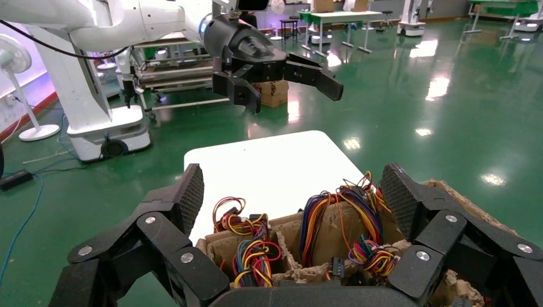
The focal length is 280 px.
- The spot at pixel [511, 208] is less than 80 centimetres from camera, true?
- no
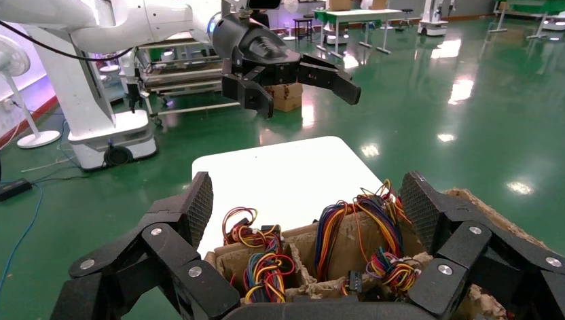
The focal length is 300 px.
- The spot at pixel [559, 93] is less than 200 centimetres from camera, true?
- no
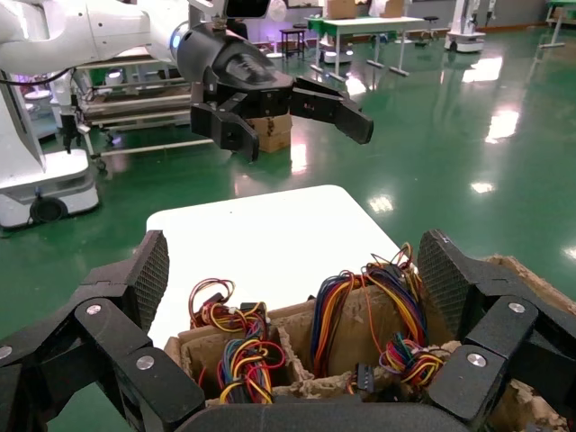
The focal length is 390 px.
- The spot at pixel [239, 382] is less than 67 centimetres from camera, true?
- yes
